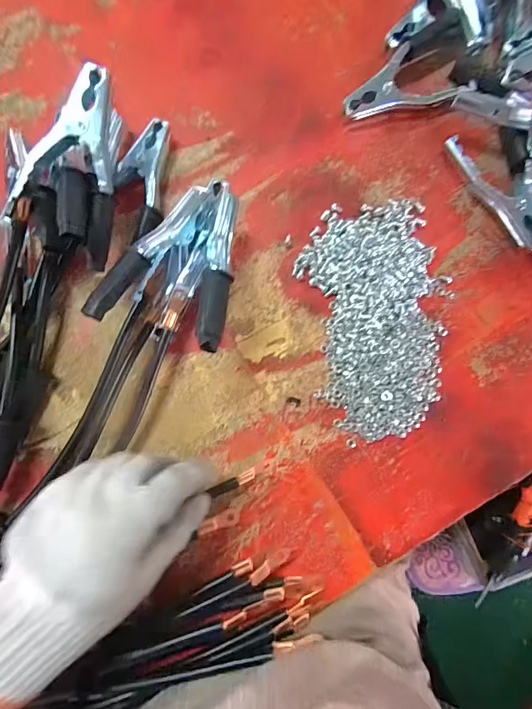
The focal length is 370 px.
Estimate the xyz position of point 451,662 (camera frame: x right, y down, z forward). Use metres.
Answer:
(0.517, 0.859, 1.022)

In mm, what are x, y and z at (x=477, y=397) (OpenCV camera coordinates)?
(202, 41, 349)

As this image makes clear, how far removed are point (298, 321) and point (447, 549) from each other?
542 millimetres

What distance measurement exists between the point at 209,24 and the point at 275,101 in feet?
0.376

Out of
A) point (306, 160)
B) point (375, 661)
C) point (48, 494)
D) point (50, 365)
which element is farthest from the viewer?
point (306, 160)

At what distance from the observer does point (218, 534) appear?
32.2 centimetres

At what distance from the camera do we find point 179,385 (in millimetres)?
336

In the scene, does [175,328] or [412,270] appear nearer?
[175,328]

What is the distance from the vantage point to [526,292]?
366 millimetres

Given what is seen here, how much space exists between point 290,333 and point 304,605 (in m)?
0.233

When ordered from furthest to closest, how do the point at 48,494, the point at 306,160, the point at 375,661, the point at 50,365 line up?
the point at 306,160 → the point at 50,365 → the point at 375,661 → the point at 48,494

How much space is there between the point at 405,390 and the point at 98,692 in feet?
1.061

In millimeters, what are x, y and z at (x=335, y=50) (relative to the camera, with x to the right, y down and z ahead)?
(74, -323, 390)

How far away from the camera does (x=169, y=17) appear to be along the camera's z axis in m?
0.391

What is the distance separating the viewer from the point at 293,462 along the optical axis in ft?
1.086

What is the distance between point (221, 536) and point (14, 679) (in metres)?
0.162

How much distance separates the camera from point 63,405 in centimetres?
32.9

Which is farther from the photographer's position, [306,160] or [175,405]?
[306,160]

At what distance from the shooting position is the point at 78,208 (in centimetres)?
27.8

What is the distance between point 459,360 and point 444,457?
0.306ft

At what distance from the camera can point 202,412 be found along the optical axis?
0.333 m

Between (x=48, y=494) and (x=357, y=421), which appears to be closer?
(x=48, y=494)

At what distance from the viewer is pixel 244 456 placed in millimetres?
329
